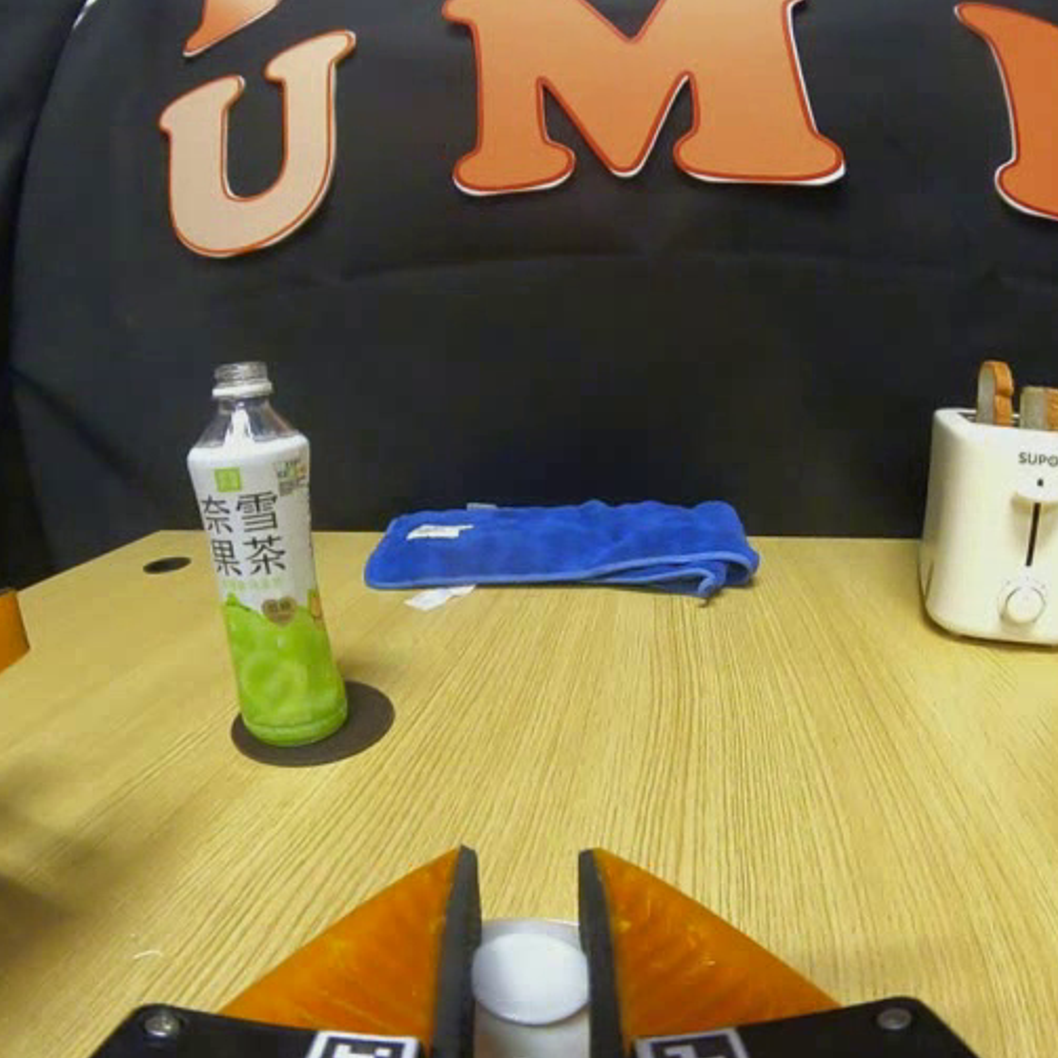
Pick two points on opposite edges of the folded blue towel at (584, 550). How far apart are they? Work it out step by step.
True size ≈ 36.5 cm
Opposite edges: (375, 550), (754, 550)
Size in the image = 754 - 375 = 379 px
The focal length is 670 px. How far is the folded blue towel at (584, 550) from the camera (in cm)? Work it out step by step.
Depth = focal length × true size / size in the image = 670 × 36.5 / 379 = 64.5 cm
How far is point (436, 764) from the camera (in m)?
0.32
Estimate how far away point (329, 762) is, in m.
0.32
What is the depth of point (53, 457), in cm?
85.7
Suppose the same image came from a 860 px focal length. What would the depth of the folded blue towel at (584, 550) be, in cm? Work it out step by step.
Depth = focal length × true size / size in the image = 860 × 36.5 / 379 = 82.8 cm
